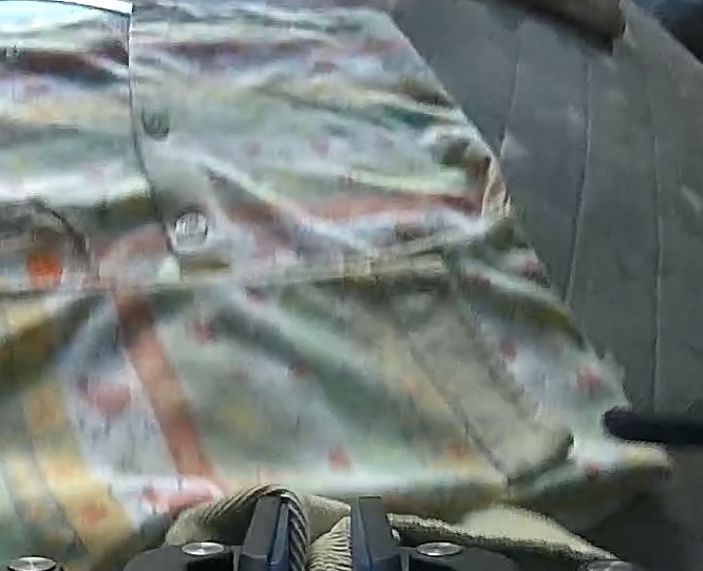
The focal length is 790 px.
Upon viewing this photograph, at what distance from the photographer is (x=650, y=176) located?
0.484m

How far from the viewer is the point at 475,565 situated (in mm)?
102

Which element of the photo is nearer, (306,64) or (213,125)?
(213,125)

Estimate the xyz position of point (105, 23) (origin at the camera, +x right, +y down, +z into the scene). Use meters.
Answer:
(-0.130, -0.141, 0.390)

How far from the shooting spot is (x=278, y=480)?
22.8 centimetres

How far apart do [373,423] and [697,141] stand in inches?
16.71

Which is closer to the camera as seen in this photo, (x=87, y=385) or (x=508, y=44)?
(x=87, y=385)

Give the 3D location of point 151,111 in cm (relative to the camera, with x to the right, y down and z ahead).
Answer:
(-9.2, -8.2, 35.3)

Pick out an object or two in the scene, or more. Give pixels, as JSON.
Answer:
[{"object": "patterned garment", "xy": [156, 259]}]

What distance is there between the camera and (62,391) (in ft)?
0.738

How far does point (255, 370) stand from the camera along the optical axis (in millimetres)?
250

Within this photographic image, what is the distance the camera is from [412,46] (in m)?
0.450

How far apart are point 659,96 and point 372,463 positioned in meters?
0.466

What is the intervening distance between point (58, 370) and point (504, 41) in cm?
42.4

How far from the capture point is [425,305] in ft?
1.015

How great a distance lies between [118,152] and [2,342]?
0.130 m

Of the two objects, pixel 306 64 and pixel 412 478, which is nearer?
pixel 412 478

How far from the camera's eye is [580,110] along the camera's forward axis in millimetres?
513
